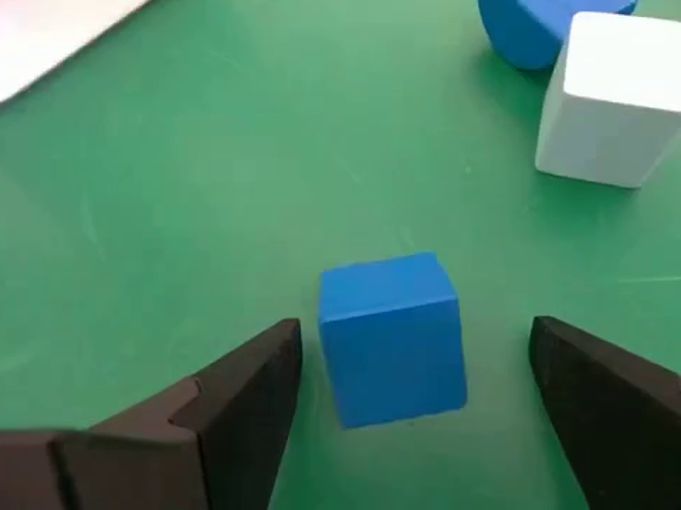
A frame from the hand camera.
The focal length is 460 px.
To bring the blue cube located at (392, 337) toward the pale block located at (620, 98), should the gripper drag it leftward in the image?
no
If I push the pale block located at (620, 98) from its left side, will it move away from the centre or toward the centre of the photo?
away from the centre
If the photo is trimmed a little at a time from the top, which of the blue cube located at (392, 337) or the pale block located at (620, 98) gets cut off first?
the pale block
